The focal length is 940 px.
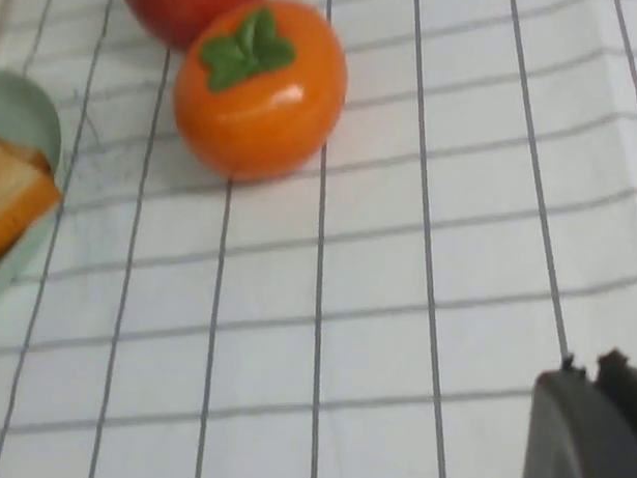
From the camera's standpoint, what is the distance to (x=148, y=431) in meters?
0.390

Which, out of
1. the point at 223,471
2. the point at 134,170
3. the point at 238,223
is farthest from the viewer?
the point at 134,170

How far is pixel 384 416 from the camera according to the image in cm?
36.7

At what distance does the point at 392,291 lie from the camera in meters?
0.400

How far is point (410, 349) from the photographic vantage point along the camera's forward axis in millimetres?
381

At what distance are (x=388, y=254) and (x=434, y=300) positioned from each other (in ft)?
0.104

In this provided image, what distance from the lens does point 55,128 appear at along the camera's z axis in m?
0.497

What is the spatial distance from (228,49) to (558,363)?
0.645 feet

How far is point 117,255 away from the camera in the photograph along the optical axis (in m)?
0.454

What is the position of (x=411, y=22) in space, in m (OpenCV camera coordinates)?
(0.048, -0.113, 0.493)

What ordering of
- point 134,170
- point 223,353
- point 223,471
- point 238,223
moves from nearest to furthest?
point 223,471 → point 223,353 → point 238,223 → point 134,170

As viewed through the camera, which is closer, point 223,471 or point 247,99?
point 223,471

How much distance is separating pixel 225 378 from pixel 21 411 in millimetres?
98

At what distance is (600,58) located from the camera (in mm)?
444

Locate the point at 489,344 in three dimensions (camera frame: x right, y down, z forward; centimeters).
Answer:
(6.5, 4.1, 37.4)

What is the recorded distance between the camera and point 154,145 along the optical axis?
0.491 m

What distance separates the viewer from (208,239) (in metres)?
0.443

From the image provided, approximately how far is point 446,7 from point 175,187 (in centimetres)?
16.8

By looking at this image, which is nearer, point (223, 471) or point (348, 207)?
point (223, 471)

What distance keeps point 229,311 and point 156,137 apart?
12.6cm

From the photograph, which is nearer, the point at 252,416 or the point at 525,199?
the point at 252,416

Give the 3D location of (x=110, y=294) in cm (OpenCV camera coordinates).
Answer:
(-9.9, 2.7, 43.9)

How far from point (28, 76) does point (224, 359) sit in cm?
25.7
